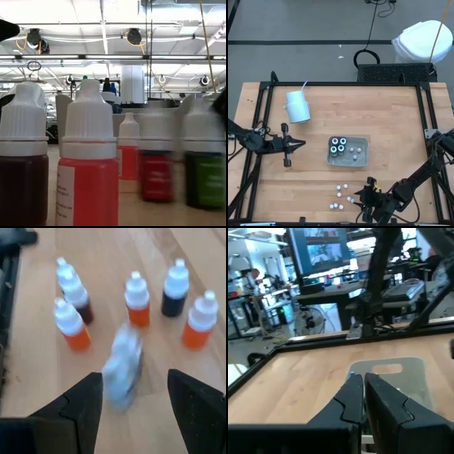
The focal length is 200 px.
How far is the blurred bottle near x=125, y=369 from my fingertips?

Approx. 1.7 cm.

